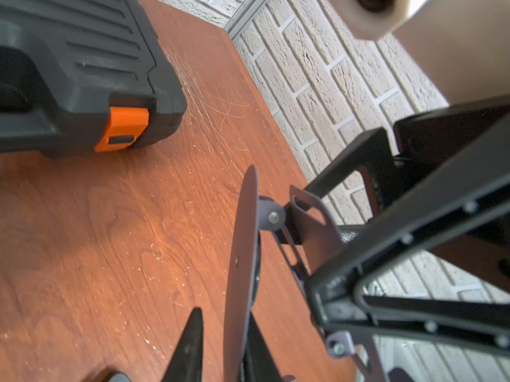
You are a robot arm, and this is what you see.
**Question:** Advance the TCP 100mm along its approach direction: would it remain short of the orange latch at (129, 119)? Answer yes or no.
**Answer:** yes

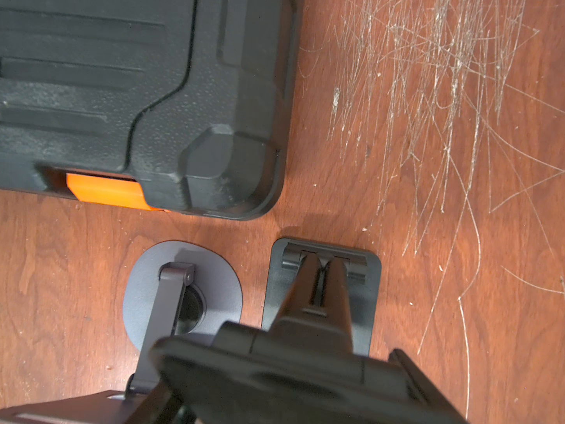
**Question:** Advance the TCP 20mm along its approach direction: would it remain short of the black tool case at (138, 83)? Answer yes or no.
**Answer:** yes

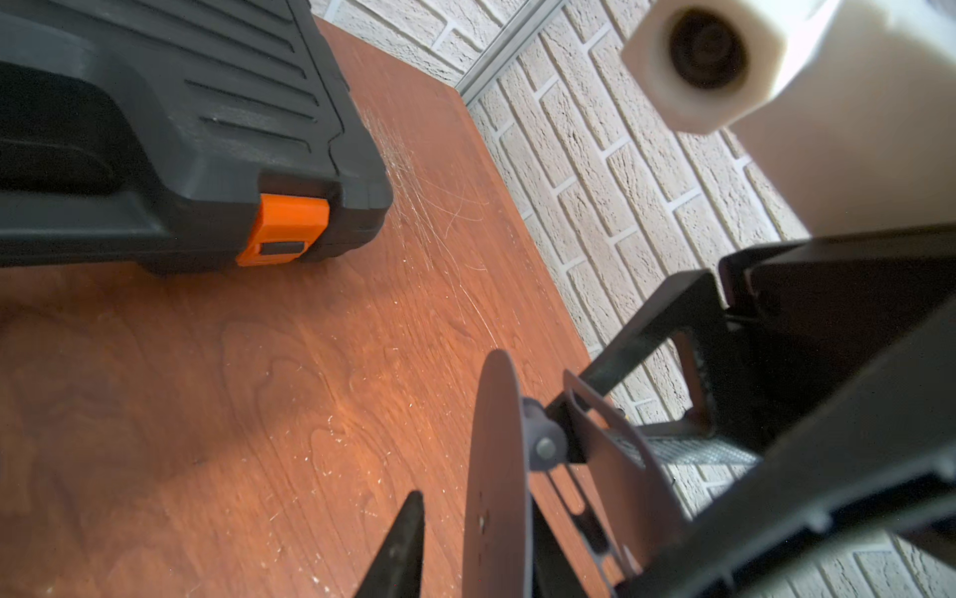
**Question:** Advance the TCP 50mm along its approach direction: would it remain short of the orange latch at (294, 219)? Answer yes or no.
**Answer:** yes

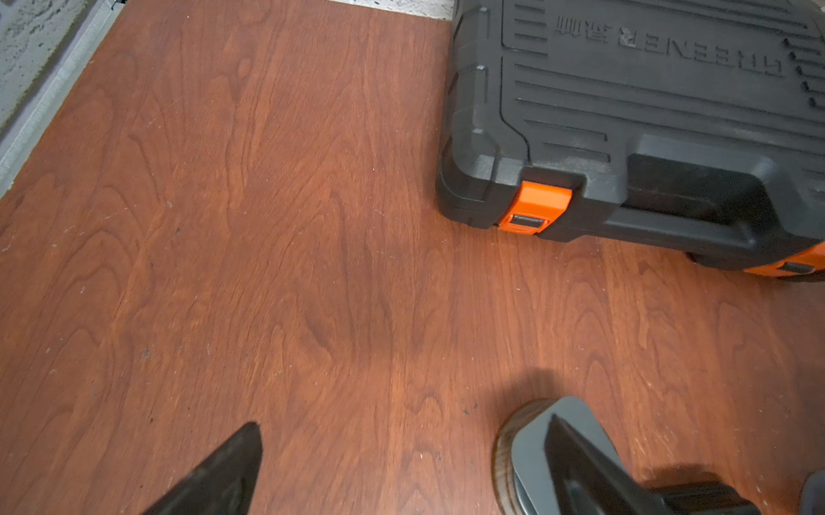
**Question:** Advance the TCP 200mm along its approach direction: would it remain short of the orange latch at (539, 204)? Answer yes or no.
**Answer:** no

